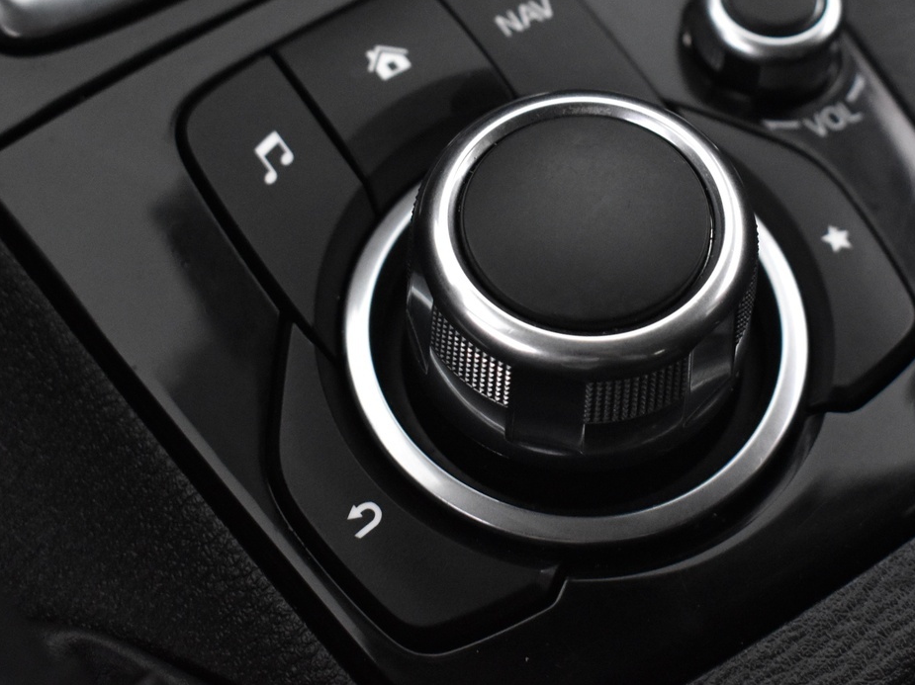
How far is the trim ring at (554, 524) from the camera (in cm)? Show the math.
Endpoints: (345, 367), (807, 367)
True span ≈ 5.7 cm
Apparent span = 807 - 345 = 462 px
Focal length ≈ 2310 px
Depth = focal length × true span / apparent span = 2310 × 5.7 / 462 = 28.5 cm
